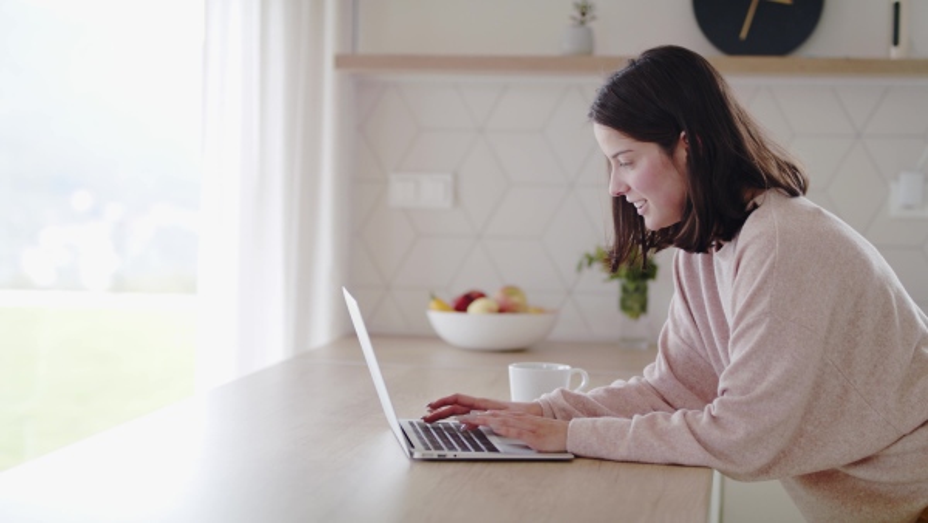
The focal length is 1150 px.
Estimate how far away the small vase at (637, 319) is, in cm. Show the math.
Endpoints: (634, 281), (635, 349)
True span ≈ 16.1 cm
Span in the image = √((635 − 634)² + (349 − 281)²) = 68 px
Distance from the camera = focal length × true span / span in the image = 1150 × 16.1 / 68 = 272.3 cm
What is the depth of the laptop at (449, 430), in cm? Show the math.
Endpoints: (341, 287), (573, 458)
True span ≈ 37.2 cm
Span in the image = √((573 − 341)² + (458 − 287)²) = 288 px
Distance from the camera = focal length × true span / span in the image = 1150 × 37.2 / 288 = 148.5 cm
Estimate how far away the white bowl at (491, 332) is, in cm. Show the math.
Endpoints: (427, 319), (556, 321)
True span ≈ 29.1 cm
Span in the image = √((556 − 427)² + (321 − 319)²) = 129 px
Distance from the camera = focal length × true span / span in the image = 1150 × 29.1 / 129 = 259.4 cm
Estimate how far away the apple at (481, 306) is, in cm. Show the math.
Endpoints: (467, 307), (499, 307)
True span ≈ 7.3 cm
Span in the image = 499 − 467 = 32 px
Distance from the camera = focal length × true span / span in the image = 1150 × 7.3 / 32 = 262.3 cm
